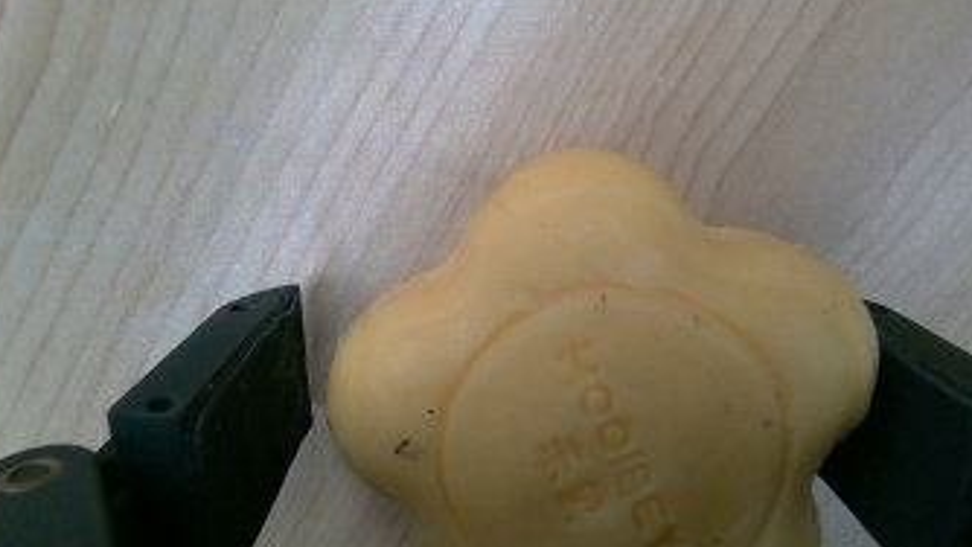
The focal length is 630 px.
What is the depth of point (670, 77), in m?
0.095
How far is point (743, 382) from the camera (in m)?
0.060
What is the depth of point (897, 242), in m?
0.098
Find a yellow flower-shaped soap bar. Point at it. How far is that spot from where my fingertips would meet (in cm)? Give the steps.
Where the fingertips would meet: at (536, 325), depth ≈ 11.2 cm
Yellow flower-shaped soap bar: at (600, 388), depth ≈ 6.1 cm
Forward = object depth - fingertip depth = 6.1 - 11.2 = -5.1 cm
Right of the fingertips ≈ 0.2 cm
Down from the fingertips ≈ 0.5 cm
Total distance = sqrt(forward^2 + right^2 + down^2) = sqrt((-5.1)^2 + 0.2^2 + 0.5^2) = 5.1 cm
